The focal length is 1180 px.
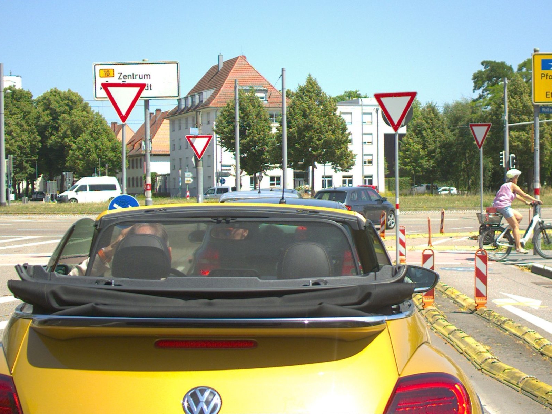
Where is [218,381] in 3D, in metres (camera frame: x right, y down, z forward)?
(-0.17, 0.50, 3.42)

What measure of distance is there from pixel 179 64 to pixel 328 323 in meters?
22.3

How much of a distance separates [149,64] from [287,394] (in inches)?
888

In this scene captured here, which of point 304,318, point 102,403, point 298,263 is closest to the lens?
point 102,403

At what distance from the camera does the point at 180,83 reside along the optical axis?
25.6m

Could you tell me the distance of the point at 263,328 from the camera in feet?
12.0

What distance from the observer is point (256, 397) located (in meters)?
3.35

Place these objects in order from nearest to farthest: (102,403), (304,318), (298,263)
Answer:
(102,403) < (304,318) < (298,263)

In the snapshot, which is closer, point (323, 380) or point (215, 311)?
point (323, 380)

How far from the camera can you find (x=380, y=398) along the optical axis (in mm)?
3429

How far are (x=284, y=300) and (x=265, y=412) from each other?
54 centimetres

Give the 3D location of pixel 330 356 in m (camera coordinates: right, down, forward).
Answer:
(0.16, 0.44, 3.51)

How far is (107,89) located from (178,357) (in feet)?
73.1

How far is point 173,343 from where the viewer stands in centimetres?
347

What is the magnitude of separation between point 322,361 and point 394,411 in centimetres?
26

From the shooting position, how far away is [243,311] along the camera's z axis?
12.2ft

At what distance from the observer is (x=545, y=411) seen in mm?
8094

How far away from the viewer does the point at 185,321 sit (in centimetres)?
367

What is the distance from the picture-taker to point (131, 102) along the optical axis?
21.3 m

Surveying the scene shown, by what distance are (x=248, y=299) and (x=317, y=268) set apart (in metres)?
0.82

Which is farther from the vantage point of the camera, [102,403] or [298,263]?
[298,263]

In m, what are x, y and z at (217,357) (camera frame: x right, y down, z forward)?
(-0.17, 0.44, 3.47)

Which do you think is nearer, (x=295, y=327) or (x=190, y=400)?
(x=190, y=400)
